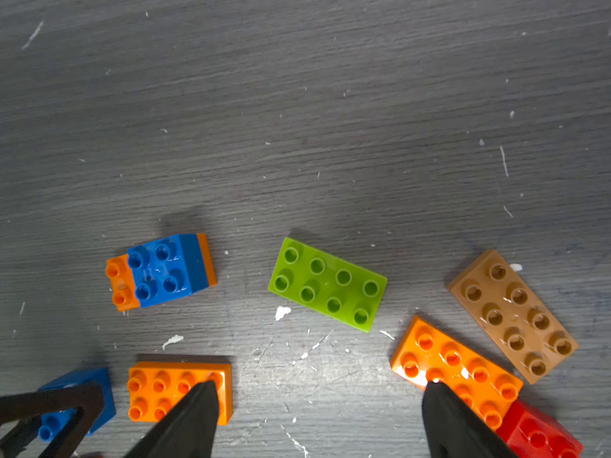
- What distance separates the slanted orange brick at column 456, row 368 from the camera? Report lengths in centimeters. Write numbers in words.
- Fifteen centimetres.
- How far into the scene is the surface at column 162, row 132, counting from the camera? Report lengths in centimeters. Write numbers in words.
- Nineteen centimetres.
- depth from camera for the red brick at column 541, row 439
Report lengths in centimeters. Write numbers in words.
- Thirteen centimetres.
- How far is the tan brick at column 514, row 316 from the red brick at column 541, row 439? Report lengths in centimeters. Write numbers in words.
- Five centimetres.
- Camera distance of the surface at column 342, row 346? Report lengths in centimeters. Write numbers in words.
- Seventeen centimetres.
